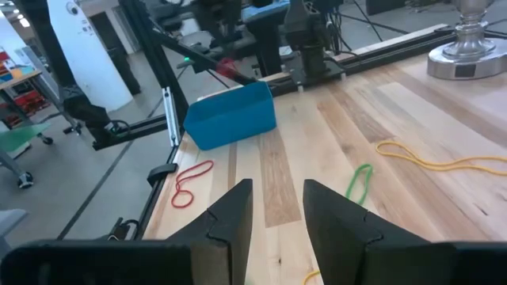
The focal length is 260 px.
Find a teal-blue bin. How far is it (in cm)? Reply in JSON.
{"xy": [230, 117], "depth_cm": 49.6}
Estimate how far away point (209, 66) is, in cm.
60.9
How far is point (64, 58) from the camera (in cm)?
62.3
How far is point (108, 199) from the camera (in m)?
2.04
